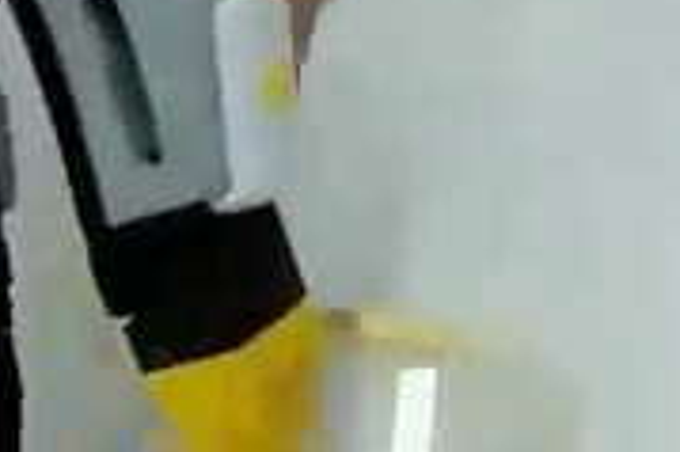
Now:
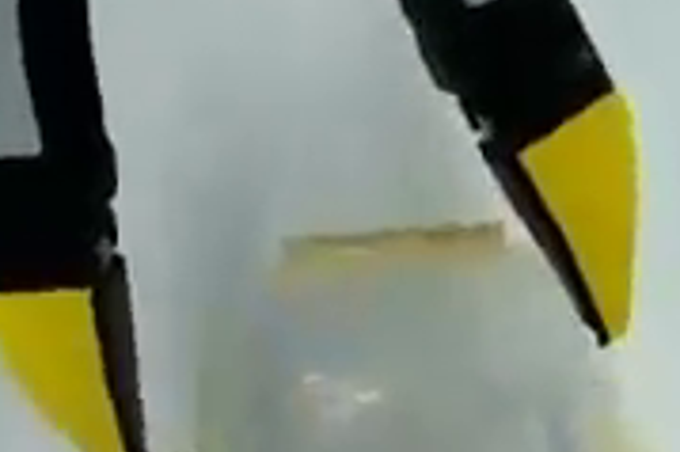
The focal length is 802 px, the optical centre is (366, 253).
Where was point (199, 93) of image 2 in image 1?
hidden
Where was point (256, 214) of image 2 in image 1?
hidden
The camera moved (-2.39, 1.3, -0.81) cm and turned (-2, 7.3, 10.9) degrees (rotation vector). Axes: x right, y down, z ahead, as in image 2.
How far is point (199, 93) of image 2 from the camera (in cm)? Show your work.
Same point in image 1: hidden, so can't triangulate
Depth by eye ~ 35.7 cm
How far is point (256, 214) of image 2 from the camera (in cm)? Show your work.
Same point in image 1: hidden, so can't triangulate
Depth by eye ~ 31.8 cm
